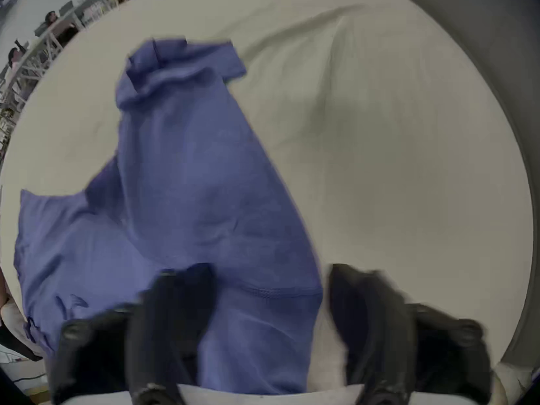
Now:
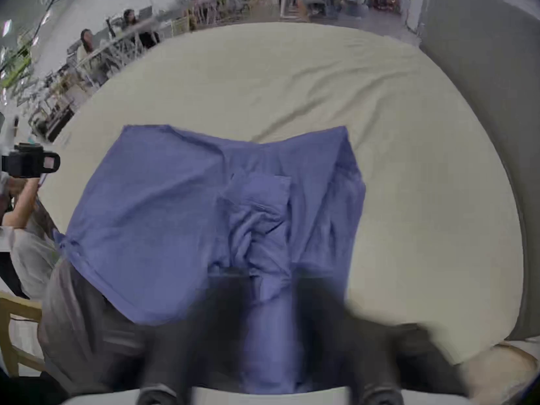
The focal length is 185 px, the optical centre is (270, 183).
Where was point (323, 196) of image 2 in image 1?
moved
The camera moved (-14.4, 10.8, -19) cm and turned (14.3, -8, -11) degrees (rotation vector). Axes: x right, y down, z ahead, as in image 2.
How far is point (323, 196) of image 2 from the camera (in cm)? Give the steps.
Match in image 1: it moved, so can't triangulate
Depth ≈ 17.9 cm
